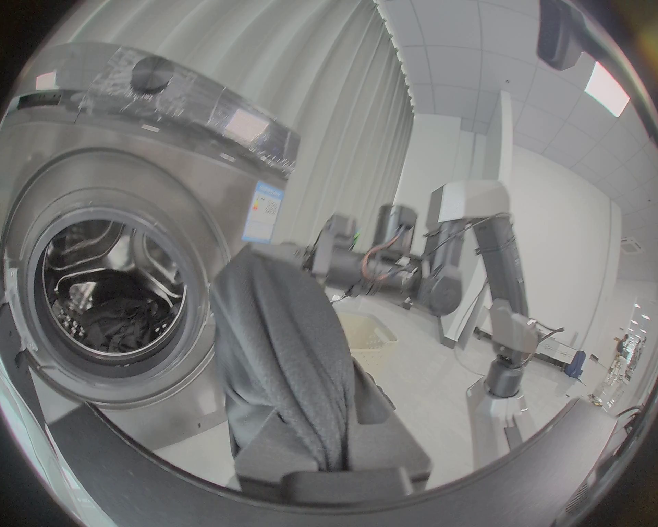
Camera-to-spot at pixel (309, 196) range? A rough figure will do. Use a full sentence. The distance from the camera to the spot at pixel (309, 196) is 101 cm.
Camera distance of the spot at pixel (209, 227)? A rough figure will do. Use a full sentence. The distance from the camera to the spot at pixel (209, 227) is 25 cm.
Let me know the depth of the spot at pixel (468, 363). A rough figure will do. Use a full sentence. The spot at pixel (468, 363) lies at roughly 120 cm from the camera.
